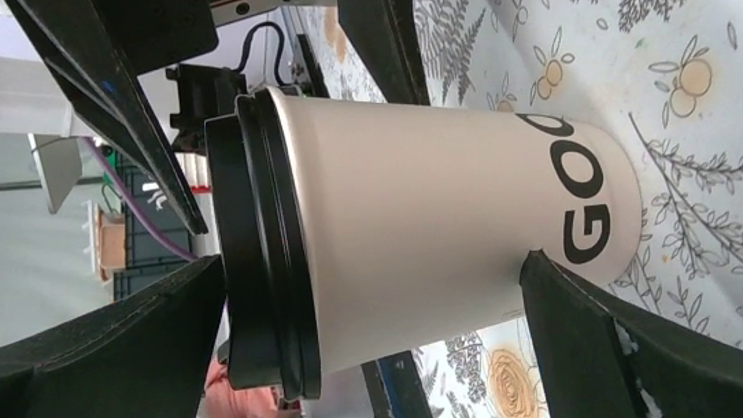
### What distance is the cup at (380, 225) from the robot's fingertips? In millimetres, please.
The fingertips are 24mm from the cup at (380, 225).

